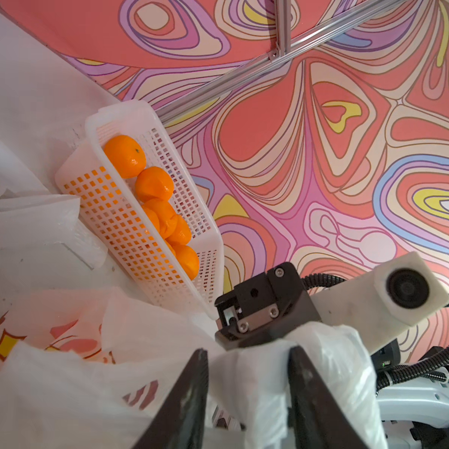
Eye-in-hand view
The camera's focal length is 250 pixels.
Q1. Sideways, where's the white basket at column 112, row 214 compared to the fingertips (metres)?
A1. Left: 0.186 m.

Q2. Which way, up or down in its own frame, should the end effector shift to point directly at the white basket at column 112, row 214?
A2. Down.

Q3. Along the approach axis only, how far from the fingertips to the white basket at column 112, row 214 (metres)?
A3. Approx. 0.251 m.

